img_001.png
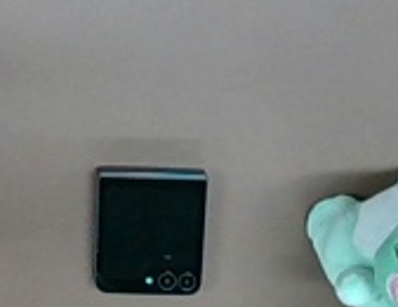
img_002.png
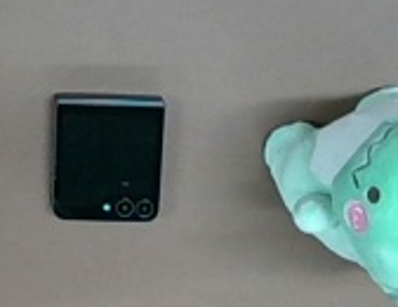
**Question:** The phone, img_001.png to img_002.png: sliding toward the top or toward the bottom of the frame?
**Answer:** toward the top

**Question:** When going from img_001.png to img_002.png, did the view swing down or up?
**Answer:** down

